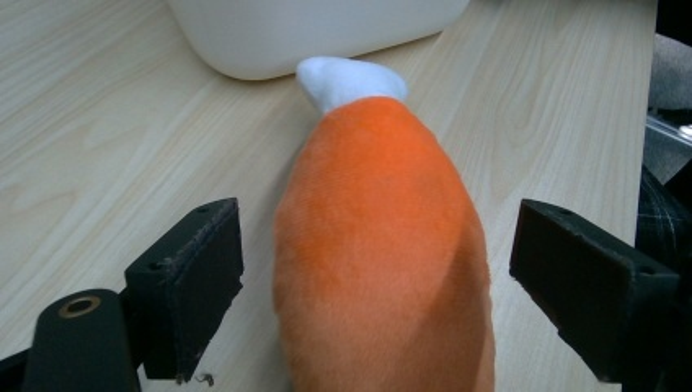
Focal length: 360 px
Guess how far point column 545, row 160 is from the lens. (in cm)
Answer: Depth: 19.1 cm.
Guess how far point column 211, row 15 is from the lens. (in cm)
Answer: Depth: 14.9 cm.
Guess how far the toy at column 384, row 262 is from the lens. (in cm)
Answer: Depth: 10.1 cm.
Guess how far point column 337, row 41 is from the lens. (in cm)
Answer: Depth: 18.0 cm.
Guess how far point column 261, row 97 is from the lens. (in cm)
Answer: Depth: 18.7 cm.
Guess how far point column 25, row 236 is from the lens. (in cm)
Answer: Depth: 14.0 cm.
